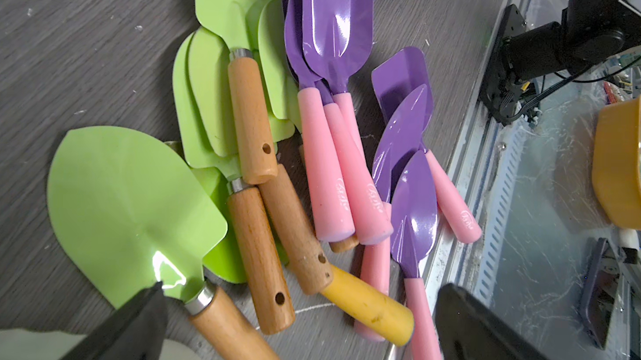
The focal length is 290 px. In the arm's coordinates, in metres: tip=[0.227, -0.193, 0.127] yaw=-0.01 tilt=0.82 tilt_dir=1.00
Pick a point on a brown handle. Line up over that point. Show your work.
Brown handle: pixel (236, 336)
Spot straight below the gripper: (218, 260)
Offset right in the image ≈ 0.010 m
Offset up in the image ≈ -0.039 m
Image right, in the arm's axes = (cos(yaw), sin(yaw)) = (cos(-0.01), sin(-0.01)) = (1.000, -0.010)
Image up, in the arm's axes = (-sin(yaw), cos(yaw)) = (0.010, 1.000)
Move = offset right × image right + offset up × image up = 0.010 × (1.000, -0.010) + (-0.039) × (0.010, 1.000) = (0.010, -0.039) m
New position = tip + move = (0.227, -0.193) + (0.010, -0.039) = (0.237, -0.232) m
Length of the move = √(0.010² + (-0.039)²) = 0.040 m
Already lined up (within 0.02 m)? 0.040 ≥ 0.02, so no
